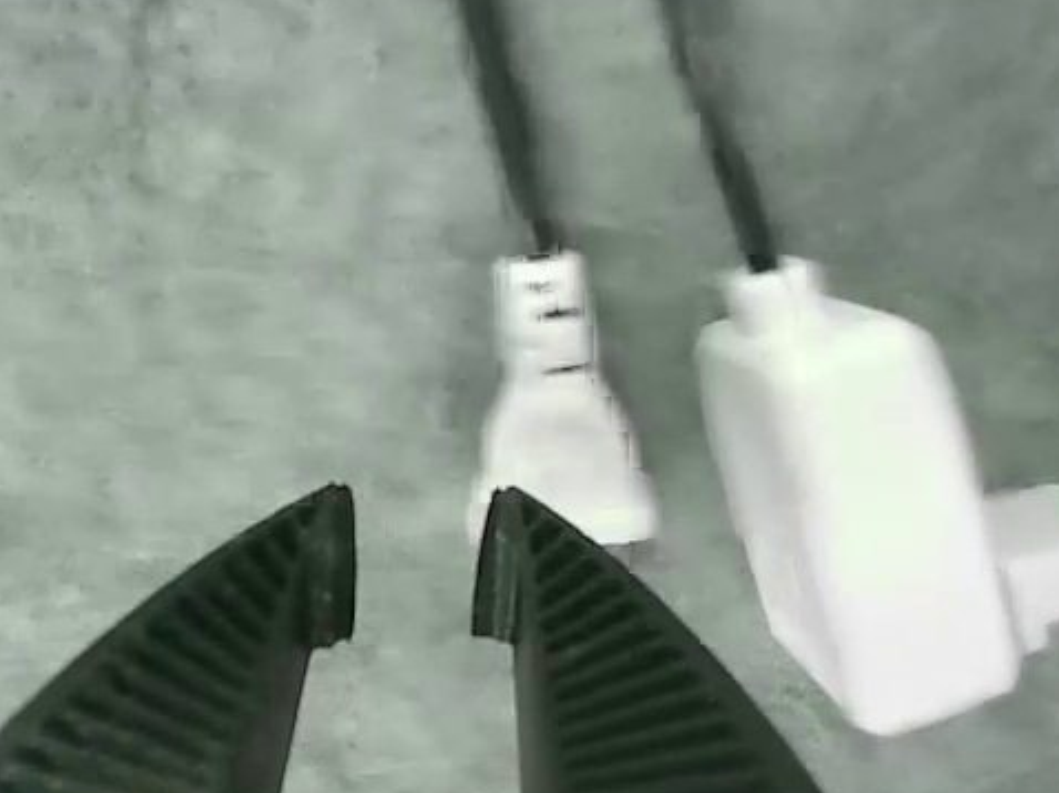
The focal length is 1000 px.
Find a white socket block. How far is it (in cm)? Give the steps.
Location: (842, 448)
Edges: (788, 260), (921, 724)
Size in the image = sqrt((921 - 788)**2 + (724 - 260)**2) = 483 px
Physical size ~ 5.8 cm
Depth = focal length * physical size / size in the image = 1000 * 5.8 / 483 = 12.0 cm
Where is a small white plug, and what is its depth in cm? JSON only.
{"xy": [557, 439], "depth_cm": 14.1}
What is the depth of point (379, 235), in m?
0.135
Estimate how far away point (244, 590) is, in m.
0.109
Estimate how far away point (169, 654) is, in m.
0.098
